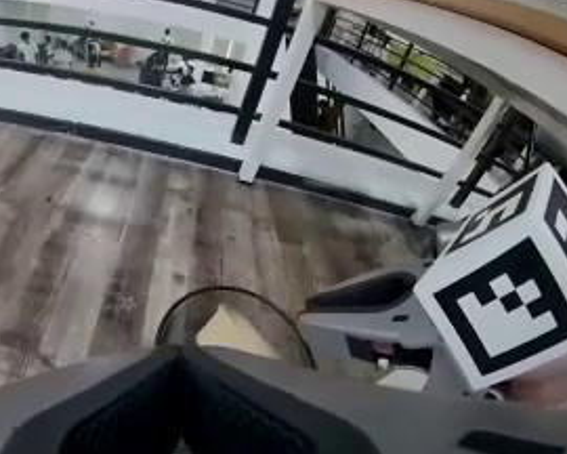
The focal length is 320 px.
Q1. Given the spot at pixel x=274, y=215 and the spot at pixel x=76, y=251, return the one farther from the camera.
A1. The spot at pixel x=274, y=215 sits farther back.

Q2. Could you estimate how far the spot at pixel x=286, y=97 is from the camera?
A2. Estimated at 1033 millimeters.

Q3. Give the depth of the spot at pixel x=45, y=122 relative to the camera.
A3. Around 940 millimeters.

Q4. The spot at pixel x=192, y=194 and the spot at pixel x=316, y=169: which of them is farther from the lens?
A4. The spot at pixel x=316, y=169, by depth.

Q5. how far away is the spot at pixel x=227, y=211 from the camera in this shot
A5. 1079 millimeters, roughly.

Q6. Not the pixel distance, the real one: how far is the spot at pixel x=227, y=211 from the spot at pixel x=274, y=215?
A6. Approximately 181 millimeters.

